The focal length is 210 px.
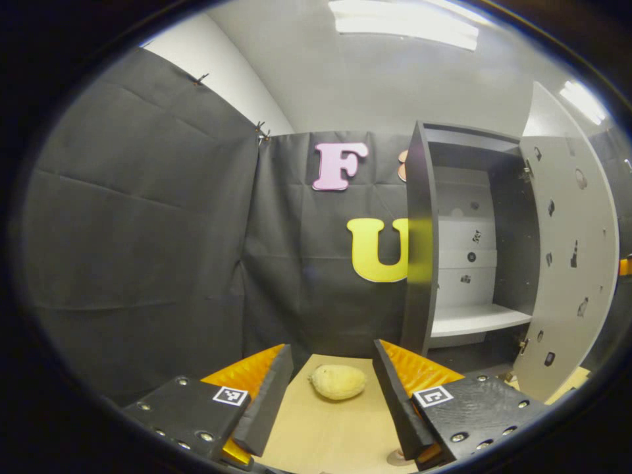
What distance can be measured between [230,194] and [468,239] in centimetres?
110.4

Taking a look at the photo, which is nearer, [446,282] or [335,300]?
[446,282]

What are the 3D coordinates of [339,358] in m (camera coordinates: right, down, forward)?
(0.102, 0.670, 0.862)

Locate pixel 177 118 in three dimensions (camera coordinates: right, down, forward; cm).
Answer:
(-61.5, -57.7, 62.4)

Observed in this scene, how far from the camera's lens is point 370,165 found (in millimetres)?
1024

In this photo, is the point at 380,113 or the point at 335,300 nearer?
the point at 335,300

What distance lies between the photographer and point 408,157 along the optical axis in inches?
27.29

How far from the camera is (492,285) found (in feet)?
1.99

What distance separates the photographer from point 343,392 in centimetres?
49.4

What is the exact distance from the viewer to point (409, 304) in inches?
25.19

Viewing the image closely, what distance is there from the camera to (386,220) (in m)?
0.93

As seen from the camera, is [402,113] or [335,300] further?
[402,113]

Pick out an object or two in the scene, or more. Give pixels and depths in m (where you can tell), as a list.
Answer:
- pale potato [338, 382]: 0.526 m
- bench [320, 434]

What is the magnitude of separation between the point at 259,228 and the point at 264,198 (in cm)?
18.8

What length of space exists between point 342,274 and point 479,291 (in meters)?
0.61

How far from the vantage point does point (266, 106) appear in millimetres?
2054

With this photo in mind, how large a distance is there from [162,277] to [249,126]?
1.11 m

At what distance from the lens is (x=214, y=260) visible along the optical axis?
851mm
